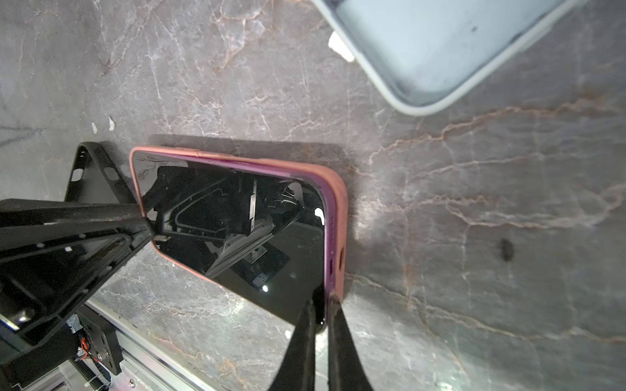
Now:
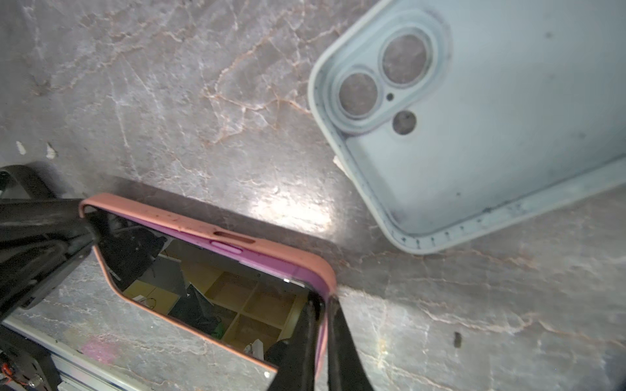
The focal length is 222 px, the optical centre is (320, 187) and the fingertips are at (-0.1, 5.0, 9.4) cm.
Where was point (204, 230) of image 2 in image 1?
[216, 155]
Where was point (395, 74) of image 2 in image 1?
out of view
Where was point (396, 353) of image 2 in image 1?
[428, 284]
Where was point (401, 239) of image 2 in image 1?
[411, 110]
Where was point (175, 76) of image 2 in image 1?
[190, 13]
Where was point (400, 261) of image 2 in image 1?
[416, 150]
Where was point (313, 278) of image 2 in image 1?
[315, 177]
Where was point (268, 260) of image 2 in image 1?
[272, 167]
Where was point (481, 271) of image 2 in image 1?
[525, 135]
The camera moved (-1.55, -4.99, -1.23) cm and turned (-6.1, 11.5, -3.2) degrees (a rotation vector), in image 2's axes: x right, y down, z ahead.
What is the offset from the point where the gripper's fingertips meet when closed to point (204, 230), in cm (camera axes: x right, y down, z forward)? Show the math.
Same point in image 1: (216, 155)
Lens distortion: small
With the camera's turn undone = (216, 155) rotated by (6.1, -11.5, 3.2) degrees = (155, 116)
Shift in y = 116 − 230 = -114 px
Pixels from centre = 116 − 187 = -71 px
Depth = (focal length × move down − pixels from centre × move ahead) ÷ shift = (222 × (-4.99) − (-71) × (-1.23)) ÷ (-114) = (-1107.78 − 87.33) ÷ (-114) = -1195.11 ÷ (-114) = 10.5 cm
Right of the camera = (x − centre x) × depth ÷ focal length = (204 − 320) × 10.5 ÷ 222 = -5.5 cm
Down from the camera = (y − centre y) × depth ÷ focal length = (230 − 187) × 10.5 ÷ 222 = 2.0 cm
Offset = (right, down, depth) − fingertips = (-5.5, 2.0, 10.5) − (-0.1, 5.0, 9.4) = (-5.4, -3.0, 1.1) cm
Would closing now pinch that exact spot? no
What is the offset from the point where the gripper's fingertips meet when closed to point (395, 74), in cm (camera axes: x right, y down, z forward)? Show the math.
Same point in image 1: out of view, so can't triangulate
Estimated depth ≈ 7.5 cm
Right of the camera ≈ 2.5 cm
Down from the camera ≈ -3.6 cm
Offset = (right, down, depth) − fingertips = (2.5, -3.6, 7.5) − (-0.1, 5.0, 9.4) = (2.6, -8.6, -1.9) cm
Would closing now pinch that exact spot? no
